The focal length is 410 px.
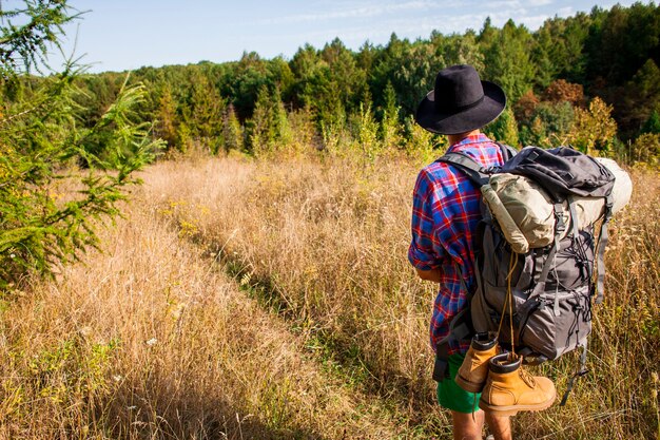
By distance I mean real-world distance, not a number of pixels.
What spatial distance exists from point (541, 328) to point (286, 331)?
7.89 ft

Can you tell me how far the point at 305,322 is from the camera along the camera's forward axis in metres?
3.56

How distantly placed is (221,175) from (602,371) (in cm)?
744

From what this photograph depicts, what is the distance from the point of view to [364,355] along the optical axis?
3.17 m

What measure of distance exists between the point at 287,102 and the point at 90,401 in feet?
145

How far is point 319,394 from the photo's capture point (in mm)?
2754

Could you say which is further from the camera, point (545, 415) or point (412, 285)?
point (412, 285)

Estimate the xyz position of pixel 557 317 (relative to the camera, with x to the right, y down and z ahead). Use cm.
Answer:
(77, 33, 139)

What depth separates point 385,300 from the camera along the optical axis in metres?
3.47

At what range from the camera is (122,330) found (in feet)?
8.68

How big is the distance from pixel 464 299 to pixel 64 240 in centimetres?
256

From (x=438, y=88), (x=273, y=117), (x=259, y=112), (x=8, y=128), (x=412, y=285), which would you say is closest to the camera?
(x=438, y=88)

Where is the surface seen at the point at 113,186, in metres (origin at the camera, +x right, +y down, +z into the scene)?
(-1.58, -0.25, 3.01)

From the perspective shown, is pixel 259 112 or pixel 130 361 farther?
pixel 259 112

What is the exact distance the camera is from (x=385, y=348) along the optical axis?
3.05 meters

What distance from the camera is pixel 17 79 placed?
2.86 m

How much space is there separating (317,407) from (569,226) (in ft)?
6.30

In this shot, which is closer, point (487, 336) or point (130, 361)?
point (487, 336)

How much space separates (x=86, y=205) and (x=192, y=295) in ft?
3.31

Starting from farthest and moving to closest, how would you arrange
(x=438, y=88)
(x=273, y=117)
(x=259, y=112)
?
1. (x=273, y=117)
2. (x=259, y=112)
3. (x=438, y=88)

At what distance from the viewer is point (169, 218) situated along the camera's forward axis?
6082mm

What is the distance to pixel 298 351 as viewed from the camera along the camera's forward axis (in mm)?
3125

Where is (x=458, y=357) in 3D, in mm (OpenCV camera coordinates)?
(547, 585, 1759)
